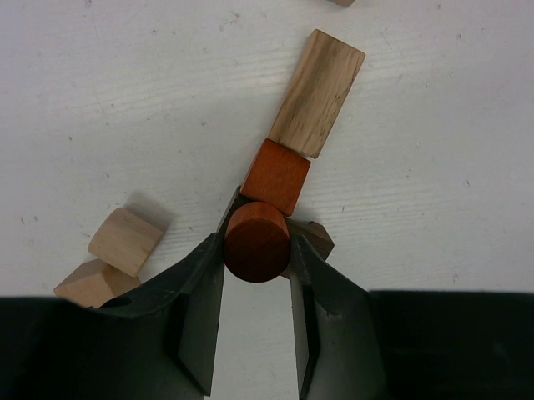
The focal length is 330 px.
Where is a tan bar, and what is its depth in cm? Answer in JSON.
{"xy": [317, 93], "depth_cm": 16.9}
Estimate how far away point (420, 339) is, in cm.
3.0
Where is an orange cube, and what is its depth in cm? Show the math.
Position in the image: (275, 176)
Opposite edges: (251, 165), (301, 189)
Size in the image = sqrt((301 - 251)^2 + (189 - 165)^2) = 55 px
Actual size ≈ 3.1 cm
Depth = focal length * actual size / size in the image = 330 * 3.1 / 55 = 18.6 cm
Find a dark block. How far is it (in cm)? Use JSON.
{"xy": [317, 238], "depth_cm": 17.6}
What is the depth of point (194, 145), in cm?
18.8
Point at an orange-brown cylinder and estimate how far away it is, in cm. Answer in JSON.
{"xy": [257, 242], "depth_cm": 13.9}
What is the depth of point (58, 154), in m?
0.185
